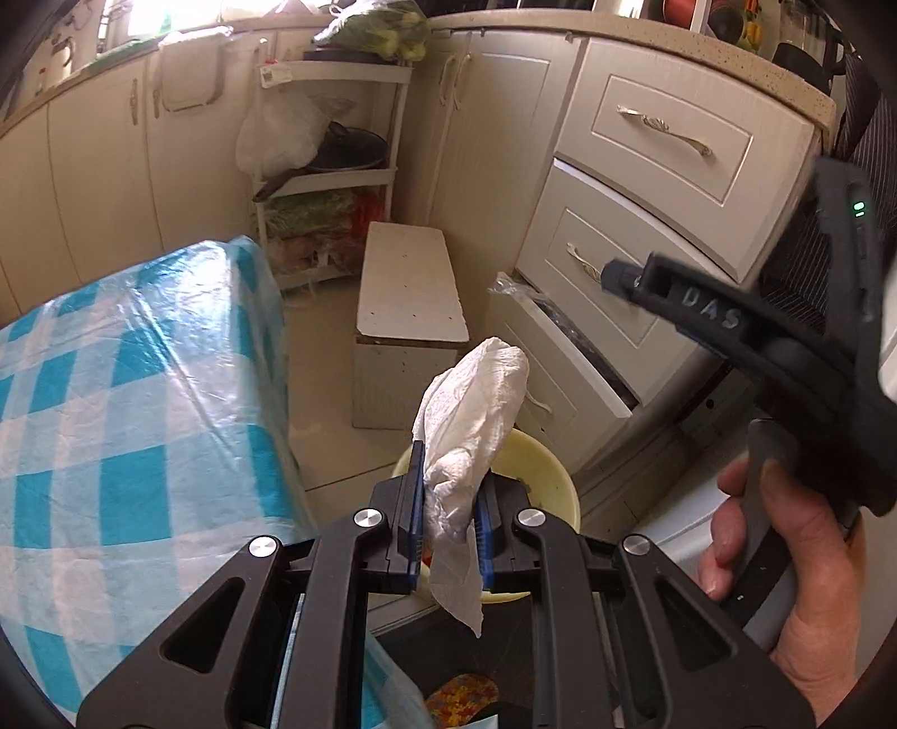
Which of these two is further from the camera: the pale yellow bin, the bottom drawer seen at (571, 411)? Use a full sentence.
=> Between the pale yellow bin and the bottom drawer seen at (571, 411), the object deeper in the scene is the bottom drawer.
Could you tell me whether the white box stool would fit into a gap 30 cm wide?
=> yes
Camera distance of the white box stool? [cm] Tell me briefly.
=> The white box stool sits 51.1 cm from the camera.
